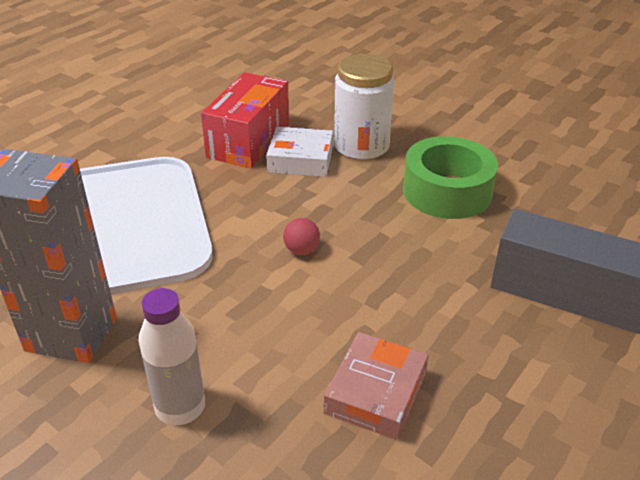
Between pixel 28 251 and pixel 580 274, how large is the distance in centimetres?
52.9

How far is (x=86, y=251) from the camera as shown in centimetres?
68.1

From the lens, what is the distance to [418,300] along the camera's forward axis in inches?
31.14

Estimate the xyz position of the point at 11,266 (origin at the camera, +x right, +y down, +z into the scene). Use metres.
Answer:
(-0.275, 0.024, 0.652)

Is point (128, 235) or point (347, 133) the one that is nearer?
point (128, 235)

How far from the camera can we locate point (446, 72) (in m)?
1.20

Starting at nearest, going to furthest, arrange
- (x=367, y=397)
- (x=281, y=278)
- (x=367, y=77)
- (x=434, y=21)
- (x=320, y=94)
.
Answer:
(x=367, y=397)
(x=281, y=278)
(x=367, y=77)
(x=320, y=94)
(x=434, y=21)

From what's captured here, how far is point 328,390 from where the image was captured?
0.66 meters

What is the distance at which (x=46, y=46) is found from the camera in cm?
126.6

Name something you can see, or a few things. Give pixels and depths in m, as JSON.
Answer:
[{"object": "ball", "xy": [301, 236], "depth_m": 0.819}, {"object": "box", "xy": [245, 119], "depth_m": 0.942}]

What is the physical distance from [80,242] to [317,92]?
57.2 cm

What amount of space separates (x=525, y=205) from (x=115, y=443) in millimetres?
565

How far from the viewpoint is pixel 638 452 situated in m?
0.65

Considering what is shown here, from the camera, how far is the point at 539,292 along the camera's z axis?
779mm

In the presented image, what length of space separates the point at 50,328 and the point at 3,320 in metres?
0.10

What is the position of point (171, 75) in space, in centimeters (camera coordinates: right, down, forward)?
(-24.1, -26.7, 118.6)

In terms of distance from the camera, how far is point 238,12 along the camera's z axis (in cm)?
138.1

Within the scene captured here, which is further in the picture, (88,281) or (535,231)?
(535,231)
